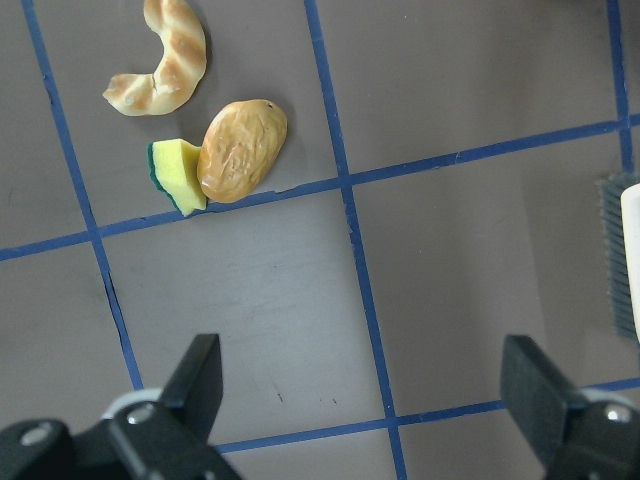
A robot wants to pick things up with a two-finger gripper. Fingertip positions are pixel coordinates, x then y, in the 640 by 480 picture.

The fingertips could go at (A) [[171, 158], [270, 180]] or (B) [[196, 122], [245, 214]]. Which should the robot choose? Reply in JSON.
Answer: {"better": "B", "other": "finger_hits_object"}

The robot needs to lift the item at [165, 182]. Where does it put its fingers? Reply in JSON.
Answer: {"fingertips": [[204, 123], [248, 210]]}

